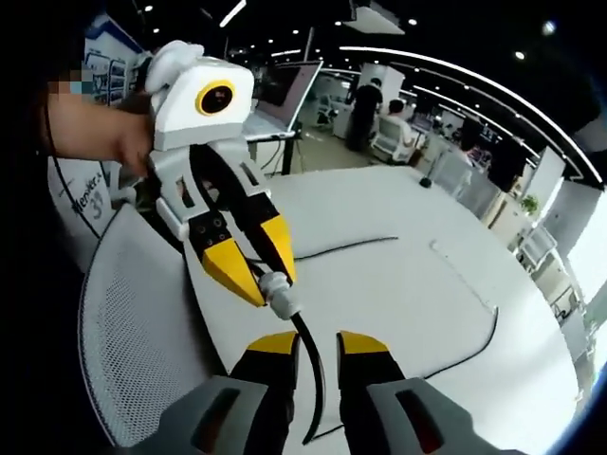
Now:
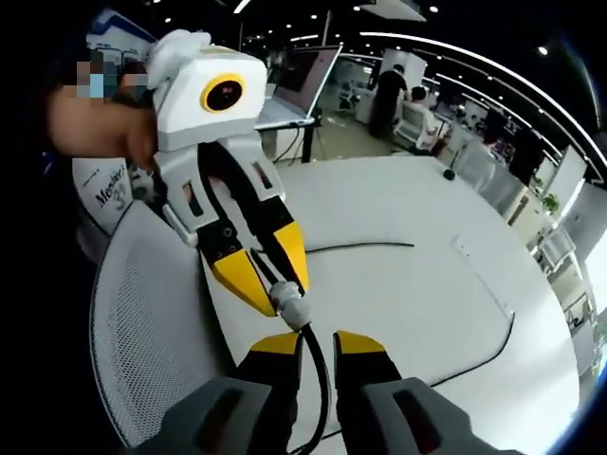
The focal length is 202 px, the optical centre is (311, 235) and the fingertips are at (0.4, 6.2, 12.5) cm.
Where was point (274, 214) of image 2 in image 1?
[261, 209]
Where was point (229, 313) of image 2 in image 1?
[215, 315]
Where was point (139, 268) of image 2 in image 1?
[127, 271]
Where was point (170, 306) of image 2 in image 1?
[156, 309]
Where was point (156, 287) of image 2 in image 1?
[142, 290]
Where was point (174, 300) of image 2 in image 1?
[161, 303]
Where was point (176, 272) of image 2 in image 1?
[162, 278]
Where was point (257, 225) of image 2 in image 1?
[244, 220]
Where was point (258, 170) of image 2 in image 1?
[245, 169]
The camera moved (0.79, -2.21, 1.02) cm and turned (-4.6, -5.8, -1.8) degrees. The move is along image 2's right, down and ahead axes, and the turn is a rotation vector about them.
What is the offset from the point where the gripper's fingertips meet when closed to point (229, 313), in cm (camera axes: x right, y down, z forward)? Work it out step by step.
Match in image 1: (215, 315)
Lens distortion: too large to triangulate
Depth ~ 27.5 cm
Right of the camera ~ -12.5 cm
Down from the camera ~ 12.0 cm
From the fingertips = (right, down, depth) - fingertips = (-12.5, 12.0, 27.5) - (0.4, 6.2, 12.5) = (-12.9, 5.8, 15.0) cm
Between the fingers? no
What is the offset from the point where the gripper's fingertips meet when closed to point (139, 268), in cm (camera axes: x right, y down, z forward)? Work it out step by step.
Match in image 1: (127, 271)
Lens distortion: too large to triangulate
Depth ~ 19.1 cm
Right of the camera ~ -22.7 cm
Down from the camera ~ 4.4 cm
From the fingertips = (right, down, depth) - fingertips = (-22.7, 4.4, 19.1) - (0.4, 6.2, 12.5) = (-23.1, -1.8, 6.6) cm
Between the fingers? no
